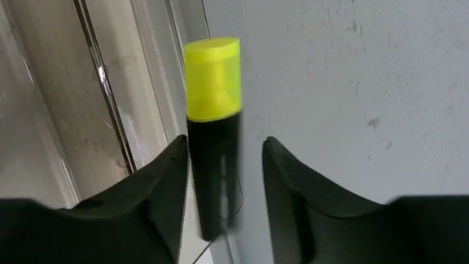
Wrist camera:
The object referred to as the yellow highlighter located at (213,78) is roughly 0.085 m long.
The true width of the yellow highlighter located at (213,78) is 0.021 m.
The depth of the yellow highlighter located at (213,78) is 0.120 m.
